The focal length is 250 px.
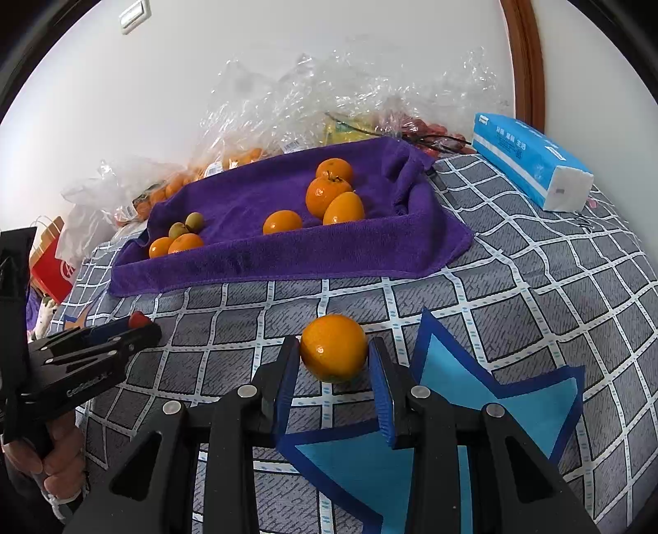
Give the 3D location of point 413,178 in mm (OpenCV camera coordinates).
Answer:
(63, -80, 182)

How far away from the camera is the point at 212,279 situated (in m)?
0.198

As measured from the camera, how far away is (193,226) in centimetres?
27.0

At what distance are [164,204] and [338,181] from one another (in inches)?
10.71

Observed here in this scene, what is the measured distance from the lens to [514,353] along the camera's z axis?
0.350ft

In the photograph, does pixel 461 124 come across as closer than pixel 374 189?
No

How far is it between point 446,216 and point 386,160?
0.113 metres

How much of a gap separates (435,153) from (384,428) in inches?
13.24

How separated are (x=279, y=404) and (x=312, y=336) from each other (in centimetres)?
4.3

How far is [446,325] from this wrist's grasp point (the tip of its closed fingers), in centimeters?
6.3

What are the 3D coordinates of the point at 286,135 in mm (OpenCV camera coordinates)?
(-78, -234, 359)

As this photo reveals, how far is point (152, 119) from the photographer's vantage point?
373 mm

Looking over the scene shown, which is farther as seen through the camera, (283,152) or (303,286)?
(283,152)

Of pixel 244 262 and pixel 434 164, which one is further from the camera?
pixel 434 164

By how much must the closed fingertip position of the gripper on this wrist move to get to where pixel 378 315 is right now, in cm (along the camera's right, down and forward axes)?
(2.5, -1.6, 1.7)

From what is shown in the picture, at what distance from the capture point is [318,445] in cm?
9.9

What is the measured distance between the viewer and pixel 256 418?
0.069 meters

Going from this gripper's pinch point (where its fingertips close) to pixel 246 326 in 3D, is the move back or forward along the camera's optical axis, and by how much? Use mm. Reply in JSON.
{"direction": "forward", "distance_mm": 35}

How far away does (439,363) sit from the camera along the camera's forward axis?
0.119m

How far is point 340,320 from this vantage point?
11.9cm

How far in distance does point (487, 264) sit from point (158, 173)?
53.4 cm

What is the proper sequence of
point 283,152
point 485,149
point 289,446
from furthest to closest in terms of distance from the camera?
point 283,152 → point 485,149 → point 289,446

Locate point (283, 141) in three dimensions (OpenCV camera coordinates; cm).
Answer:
(-8.0, -22.1, 35.8)

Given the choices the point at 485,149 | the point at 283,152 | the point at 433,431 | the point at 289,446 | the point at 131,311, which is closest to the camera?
the point at 433,431

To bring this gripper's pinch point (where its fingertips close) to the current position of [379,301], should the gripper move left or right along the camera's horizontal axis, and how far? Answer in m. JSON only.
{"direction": "right", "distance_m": 0.027}

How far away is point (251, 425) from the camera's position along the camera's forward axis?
0.215ft

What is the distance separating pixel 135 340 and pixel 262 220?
6.85 inches
